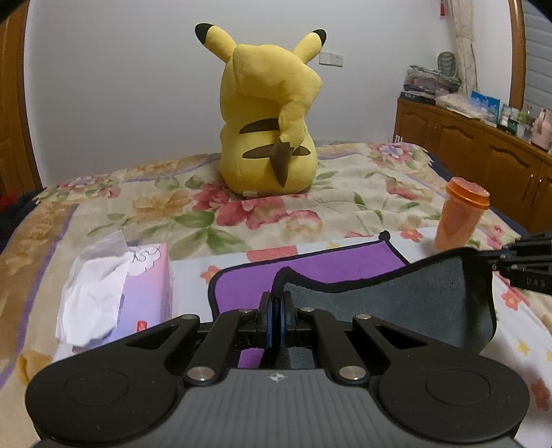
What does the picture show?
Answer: A black gripper reaches over a table covered with a floral cloth, where folded fabrics, a tissue box, a yellow plush toy and an orange cup are laid out.
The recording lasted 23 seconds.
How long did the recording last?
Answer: 23 seconds
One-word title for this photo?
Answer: Laundry
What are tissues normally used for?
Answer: Wiping noses or small messes
What distance separates pixel x=168, y=284 from the camera in inches?
Answer: 10.7 inches.
distance camera the big yellow plush toy at pixel x=269, y=120
Report lengths in inches.
Answer: 19.7 inches.
If I'm looking through this camera, how far away is the tissue box at pixel x=137, y=293 in inches?
Answer: 8.5 inches.
What's the camera depth reading for the towel at pixel x=320, y=267 in inches?
Answer: 13.7 inches.
